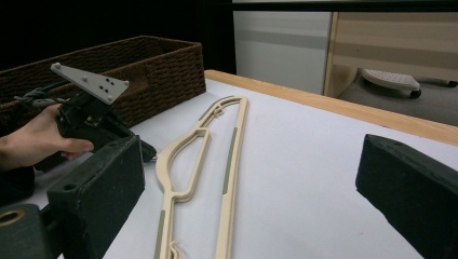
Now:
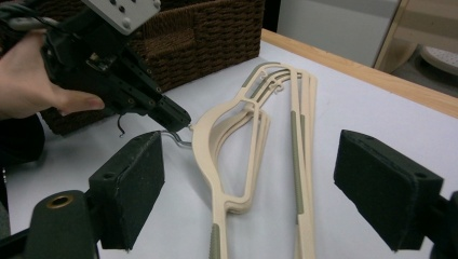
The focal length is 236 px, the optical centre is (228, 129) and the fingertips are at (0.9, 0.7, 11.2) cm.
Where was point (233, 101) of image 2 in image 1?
[190, 132]
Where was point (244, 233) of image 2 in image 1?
[187, 214]
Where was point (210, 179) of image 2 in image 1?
[163, 184]
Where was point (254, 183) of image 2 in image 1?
[195, 181]
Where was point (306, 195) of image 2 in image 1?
[232, 182]
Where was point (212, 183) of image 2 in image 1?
[164, 186]
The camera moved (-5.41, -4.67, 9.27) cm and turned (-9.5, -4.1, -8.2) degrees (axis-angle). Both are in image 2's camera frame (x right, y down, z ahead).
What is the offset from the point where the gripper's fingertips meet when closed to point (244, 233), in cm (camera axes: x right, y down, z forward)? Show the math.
In image 1: (187, 214)
Lens distortion: small
Without the rotation = (187, 214) rotated by (9.5, 4.1, 8.2) degrees = (197, 166)
Disparity in y = 166 - 233 = -67 px
Pixels from centre = 166 - 129 = 37 px
Depth = (focal length * move down - pixels from centre * move ahead) / disparity = (236 * (-4.67) - 37 * 9.27) / (-67) = (-1102.12 - 342.99) / (-67) = -1445.11 / (-67) = 21.6 cm
Right of the camera = (x - centre x) * depth / focal length = (244 - 228) * 21.6 / 236 = 1.5 cm
Down from the camera = (y - centre y) * depth / focal length = (233 - 129) * 21.6 / 236 = 9.5 cm
Offset = (right, down, depth) - fingertips = (1.5, 9.5, 21.6) - (0.9, 0.7, 11.2) = (0.6, 8.8, 10.4) cm
Between the fingers? no
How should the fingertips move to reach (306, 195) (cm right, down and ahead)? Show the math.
In image 1: (232, 182)
Lens distortion: small
Without the rotation = (232, 182) rotated by (9.5, 4.1, 8.2) degrees = (244, 143)
Disparity in x = 244 - 306 = -62 px
Pixels from centre = 244 - 228 = 16 px
Depth = (focal length * move right - pixels from centre * move ahead) / disparity = (236 * (-5.41) - 16 * 9.27) / (-62) = (-1276.76 - 148.32) / (-62) = -1425.08 / (-62) = 23.0 cm
Right of the camera ~ 7.7 cm
Down from the camera ~ 6.6 cm
Offset = (right, down, depth) - fingertips = (7.7, 6.6, 23.0) - (0.9, 0.7, 11.2) = (6.8, 5.9, 11.8) cm
Between the fingers? no
